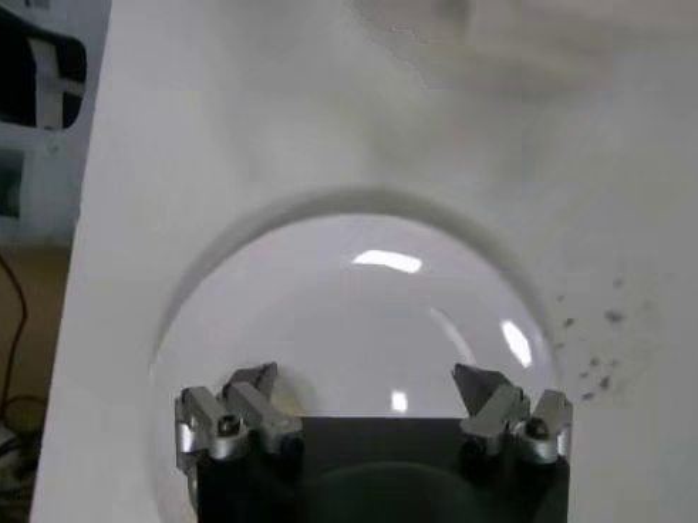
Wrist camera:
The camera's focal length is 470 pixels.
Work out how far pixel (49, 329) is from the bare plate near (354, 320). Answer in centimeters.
83.4
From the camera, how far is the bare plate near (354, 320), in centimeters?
37.3
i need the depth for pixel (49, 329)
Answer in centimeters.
93.6
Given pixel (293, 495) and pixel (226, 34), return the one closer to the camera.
pixel (293, 495)
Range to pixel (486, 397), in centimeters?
18.4
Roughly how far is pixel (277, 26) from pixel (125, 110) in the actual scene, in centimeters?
13.8
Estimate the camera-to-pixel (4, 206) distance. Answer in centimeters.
85.8
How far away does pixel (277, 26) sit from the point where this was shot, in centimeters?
38.1
